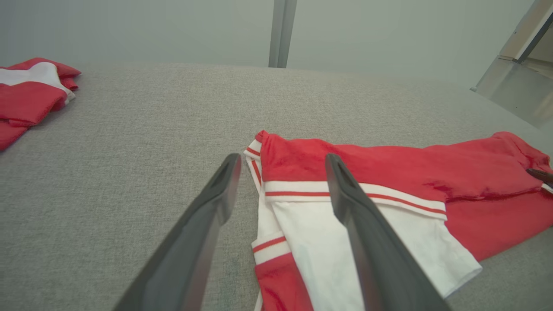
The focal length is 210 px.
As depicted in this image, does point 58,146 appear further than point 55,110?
No

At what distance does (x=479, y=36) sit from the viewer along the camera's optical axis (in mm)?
767

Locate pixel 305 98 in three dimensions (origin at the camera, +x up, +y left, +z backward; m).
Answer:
(0.077, -0.046, -0.322)

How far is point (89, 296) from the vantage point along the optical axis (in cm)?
12.1

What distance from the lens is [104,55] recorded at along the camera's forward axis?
0.589 metres

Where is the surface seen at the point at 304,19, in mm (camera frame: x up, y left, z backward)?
(418, -94, -672)

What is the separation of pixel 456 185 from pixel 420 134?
4.15 inches

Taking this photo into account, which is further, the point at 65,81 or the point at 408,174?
the point at 65,81

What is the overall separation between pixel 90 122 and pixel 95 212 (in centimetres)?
11.8

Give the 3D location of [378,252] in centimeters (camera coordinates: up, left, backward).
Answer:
(-3.1, -3.1, -6.2)

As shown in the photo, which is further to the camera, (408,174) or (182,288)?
(408,174)

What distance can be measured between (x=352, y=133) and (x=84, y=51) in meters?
0.745

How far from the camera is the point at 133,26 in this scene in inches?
22.28

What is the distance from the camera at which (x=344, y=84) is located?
0.391 metres

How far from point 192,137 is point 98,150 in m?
0.085

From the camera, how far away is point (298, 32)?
698mm

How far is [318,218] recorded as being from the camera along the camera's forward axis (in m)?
0.172

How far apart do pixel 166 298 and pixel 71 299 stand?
12.7cm

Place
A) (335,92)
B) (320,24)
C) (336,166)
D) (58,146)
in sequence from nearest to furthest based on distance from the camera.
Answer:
(336,166) → (58,146) → (335,92) → (320,24)

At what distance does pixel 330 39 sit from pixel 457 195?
2.230 feet

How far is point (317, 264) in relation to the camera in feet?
0.482

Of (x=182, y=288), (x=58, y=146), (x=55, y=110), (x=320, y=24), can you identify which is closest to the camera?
(x=182, y=288)

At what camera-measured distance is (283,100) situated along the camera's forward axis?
30.7 centimetres
